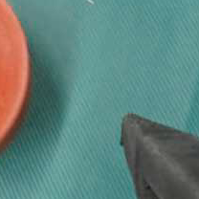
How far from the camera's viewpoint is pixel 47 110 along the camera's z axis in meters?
0.213

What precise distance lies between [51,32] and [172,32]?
43mm

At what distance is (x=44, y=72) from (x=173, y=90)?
45 mm

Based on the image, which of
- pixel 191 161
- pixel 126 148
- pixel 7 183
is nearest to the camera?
pixel 191 161

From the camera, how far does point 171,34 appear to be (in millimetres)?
223

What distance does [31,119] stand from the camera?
0.697ft

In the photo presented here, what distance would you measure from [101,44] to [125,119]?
71mm

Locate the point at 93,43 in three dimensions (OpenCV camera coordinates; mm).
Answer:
(-2, -20, 220)

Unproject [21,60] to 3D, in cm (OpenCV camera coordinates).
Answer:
(-2.5, -1.2, 19.7)

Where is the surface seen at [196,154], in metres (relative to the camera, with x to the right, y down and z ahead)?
(0.018, 0.010, 0.116)

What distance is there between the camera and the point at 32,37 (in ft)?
0.720

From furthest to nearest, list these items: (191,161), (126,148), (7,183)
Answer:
(7,183), (126,148), (191,161)

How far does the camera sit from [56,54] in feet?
0.716

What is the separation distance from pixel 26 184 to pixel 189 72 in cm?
6.9

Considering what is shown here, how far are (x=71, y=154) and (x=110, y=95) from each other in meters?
0.025

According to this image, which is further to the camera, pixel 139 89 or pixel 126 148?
pixel 139 89

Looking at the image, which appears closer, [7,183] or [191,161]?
[191,161]

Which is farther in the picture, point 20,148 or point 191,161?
point 20,148

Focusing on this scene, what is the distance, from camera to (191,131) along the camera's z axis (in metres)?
0.215

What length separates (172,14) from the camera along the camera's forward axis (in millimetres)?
224

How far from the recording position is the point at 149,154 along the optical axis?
13.0cm

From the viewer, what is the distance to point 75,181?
0.683 ft
